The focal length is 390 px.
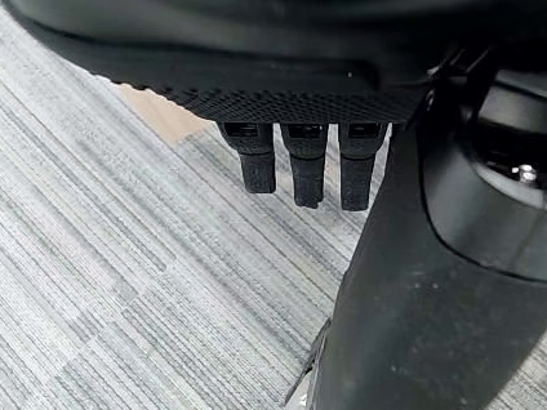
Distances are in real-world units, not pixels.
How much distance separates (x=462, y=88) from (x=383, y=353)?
2.66 inches

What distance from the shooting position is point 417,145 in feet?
0.21

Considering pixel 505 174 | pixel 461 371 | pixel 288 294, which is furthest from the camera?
pixel 288 294

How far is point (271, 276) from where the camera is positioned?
2.000ft

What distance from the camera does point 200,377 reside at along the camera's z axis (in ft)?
1.96

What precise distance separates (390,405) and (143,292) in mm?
580

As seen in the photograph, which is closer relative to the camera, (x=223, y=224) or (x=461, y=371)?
(x=461, y=371)

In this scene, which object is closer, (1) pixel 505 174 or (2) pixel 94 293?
(1) pixel 505 174

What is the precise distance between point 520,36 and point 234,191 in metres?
0.61

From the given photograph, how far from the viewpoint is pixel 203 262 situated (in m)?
0.63

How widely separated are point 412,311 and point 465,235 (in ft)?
0.08

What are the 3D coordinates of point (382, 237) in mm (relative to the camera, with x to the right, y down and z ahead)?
(23, 7, 80)

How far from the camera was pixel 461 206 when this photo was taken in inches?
2.27

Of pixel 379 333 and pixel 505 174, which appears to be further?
pixel 379 333

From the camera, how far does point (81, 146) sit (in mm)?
716

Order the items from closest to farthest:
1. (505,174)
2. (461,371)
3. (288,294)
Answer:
1. (505,174)
2. (461,371)
3. (288,294)

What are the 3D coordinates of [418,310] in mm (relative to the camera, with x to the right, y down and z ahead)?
(29, 21, 75)

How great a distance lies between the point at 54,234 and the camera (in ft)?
2.26

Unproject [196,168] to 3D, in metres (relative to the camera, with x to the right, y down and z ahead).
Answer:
(-0.122, -0.061, 0.669)

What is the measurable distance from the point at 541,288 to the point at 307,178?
11.8 cm

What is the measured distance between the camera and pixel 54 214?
69.7cm

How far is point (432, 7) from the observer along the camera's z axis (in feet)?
0.15

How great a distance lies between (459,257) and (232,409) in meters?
0.59
